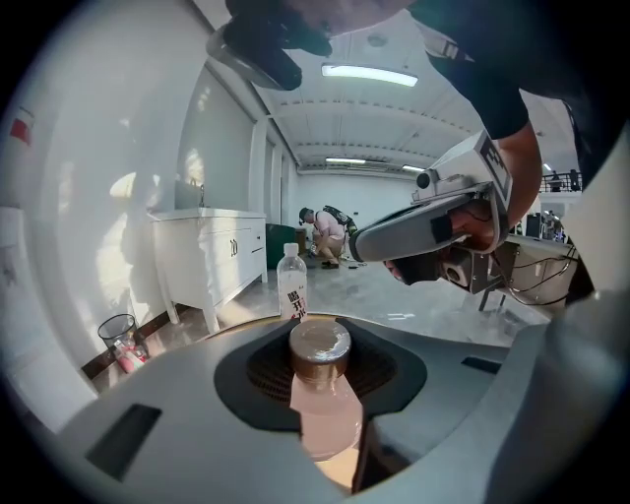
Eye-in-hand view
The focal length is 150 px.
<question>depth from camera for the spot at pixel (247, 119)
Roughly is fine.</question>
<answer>2.05 m</answer>
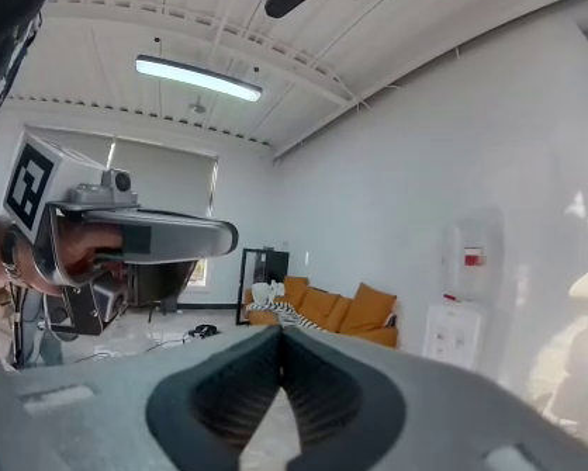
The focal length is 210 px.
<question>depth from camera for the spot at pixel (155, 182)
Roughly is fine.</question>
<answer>3.02 m</answer>
